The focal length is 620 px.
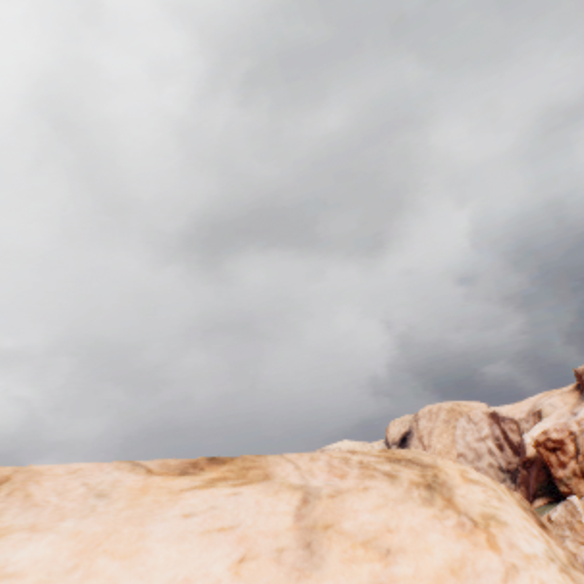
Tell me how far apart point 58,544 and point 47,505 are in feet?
1.79

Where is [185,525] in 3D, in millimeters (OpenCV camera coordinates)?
(-861, 1985, 5074)

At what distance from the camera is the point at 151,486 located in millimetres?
5596

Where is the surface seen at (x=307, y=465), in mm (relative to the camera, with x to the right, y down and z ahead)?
(189, 1905, 6444)

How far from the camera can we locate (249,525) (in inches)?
205

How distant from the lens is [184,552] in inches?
187

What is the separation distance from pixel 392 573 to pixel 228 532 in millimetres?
1421

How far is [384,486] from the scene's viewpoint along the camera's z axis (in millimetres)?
6182

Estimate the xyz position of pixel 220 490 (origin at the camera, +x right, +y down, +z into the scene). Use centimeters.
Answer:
(-64, 190, 568)

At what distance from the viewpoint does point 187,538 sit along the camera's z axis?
4918 millimetres

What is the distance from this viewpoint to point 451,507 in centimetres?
603

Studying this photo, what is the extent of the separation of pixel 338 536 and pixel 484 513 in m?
1.78

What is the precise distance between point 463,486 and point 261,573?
2.80 metres

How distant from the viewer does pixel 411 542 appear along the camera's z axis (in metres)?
5.36

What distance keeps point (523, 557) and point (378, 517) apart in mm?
1426

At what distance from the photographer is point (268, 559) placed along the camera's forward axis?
15.9ft

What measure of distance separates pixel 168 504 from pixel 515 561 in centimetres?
322

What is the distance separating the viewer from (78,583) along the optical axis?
4.29m
